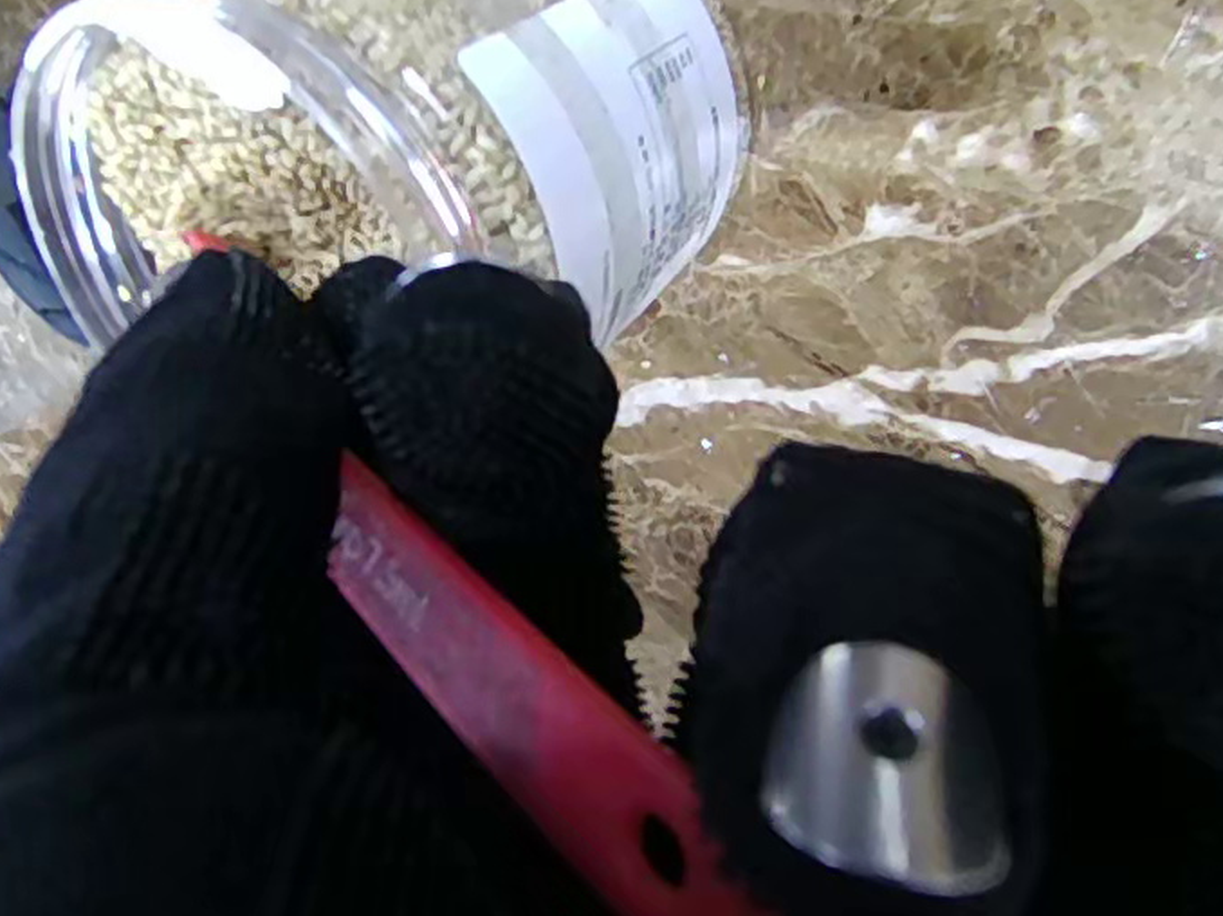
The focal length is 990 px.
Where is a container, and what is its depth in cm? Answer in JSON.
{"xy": [433, 83], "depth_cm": 11.9}
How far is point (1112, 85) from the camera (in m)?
0.145
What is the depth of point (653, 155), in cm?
14.4
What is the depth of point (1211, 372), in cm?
15.8
